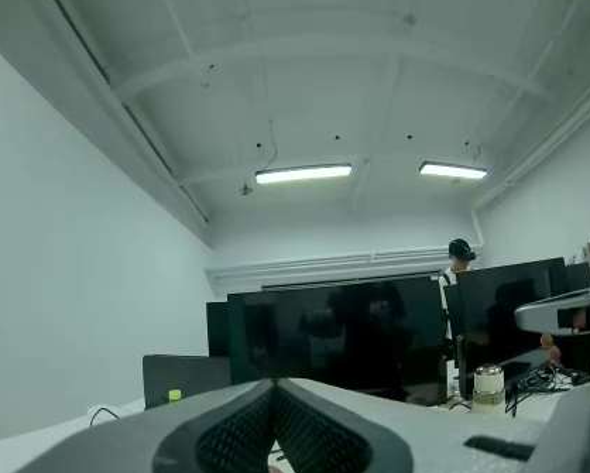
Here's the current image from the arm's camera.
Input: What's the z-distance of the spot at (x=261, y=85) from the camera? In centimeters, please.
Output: 217.8
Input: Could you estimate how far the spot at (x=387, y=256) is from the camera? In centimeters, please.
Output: 347.6
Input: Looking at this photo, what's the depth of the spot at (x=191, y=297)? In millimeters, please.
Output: 2667
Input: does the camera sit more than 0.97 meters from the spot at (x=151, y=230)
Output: Yes.
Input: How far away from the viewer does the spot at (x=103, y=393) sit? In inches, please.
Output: 35.3
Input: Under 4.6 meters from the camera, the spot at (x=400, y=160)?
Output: Yes.
